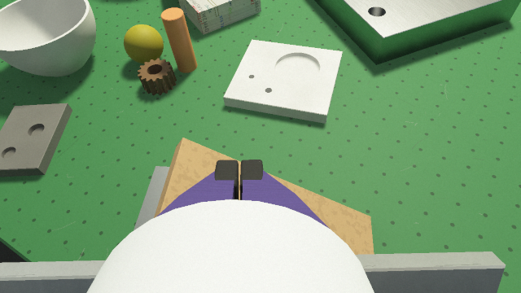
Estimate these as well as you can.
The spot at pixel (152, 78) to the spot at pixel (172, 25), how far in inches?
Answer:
About 2in
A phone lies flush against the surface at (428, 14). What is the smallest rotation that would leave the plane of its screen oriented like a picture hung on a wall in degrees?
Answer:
About 90°
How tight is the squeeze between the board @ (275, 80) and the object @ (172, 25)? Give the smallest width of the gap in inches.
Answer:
About 2in
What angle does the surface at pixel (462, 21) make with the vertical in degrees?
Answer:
About 0°
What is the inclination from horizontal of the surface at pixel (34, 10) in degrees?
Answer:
About 79°
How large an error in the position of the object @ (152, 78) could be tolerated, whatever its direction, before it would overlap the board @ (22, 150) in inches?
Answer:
About 3in
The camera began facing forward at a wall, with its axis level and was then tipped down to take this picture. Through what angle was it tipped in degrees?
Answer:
About 53°
